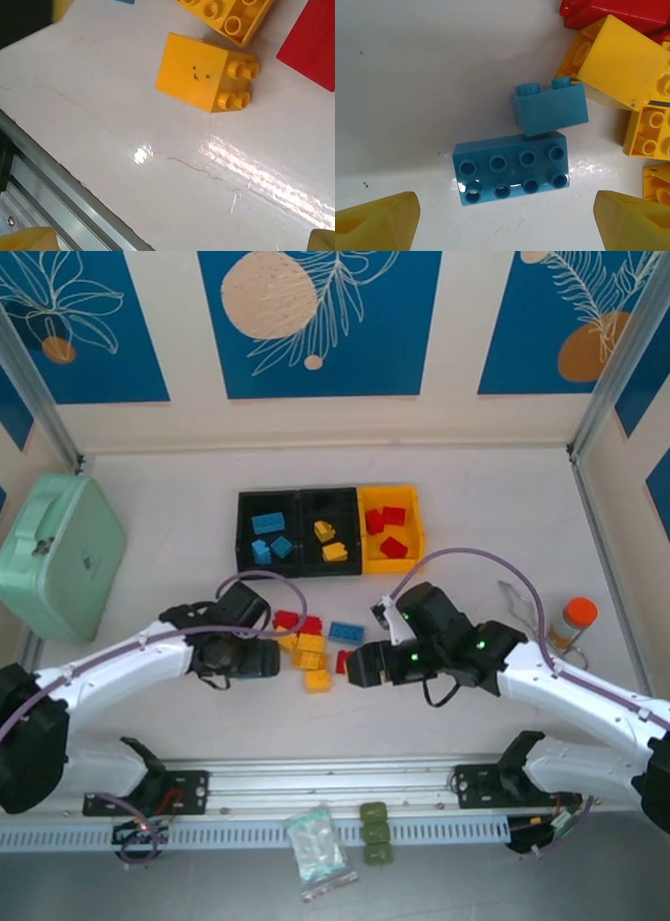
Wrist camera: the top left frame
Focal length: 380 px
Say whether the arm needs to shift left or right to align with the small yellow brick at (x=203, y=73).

right

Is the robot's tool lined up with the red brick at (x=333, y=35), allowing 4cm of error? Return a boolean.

false

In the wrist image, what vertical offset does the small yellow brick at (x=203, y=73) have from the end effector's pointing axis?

up 0.5cm

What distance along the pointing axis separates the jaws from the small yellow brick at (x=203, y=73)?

about 10.6cm

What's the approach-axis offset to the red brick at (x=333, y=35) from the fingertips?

about 9.3cm

